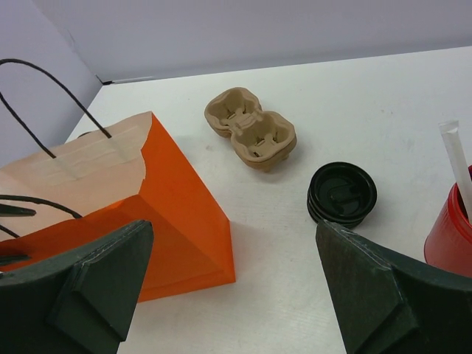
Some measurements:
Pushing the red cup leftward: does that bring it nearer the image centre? Yes.
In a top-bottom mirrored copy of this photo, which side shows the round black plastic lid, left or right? Right.
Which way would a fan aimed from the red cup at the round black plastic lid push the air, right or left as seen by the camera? Left.
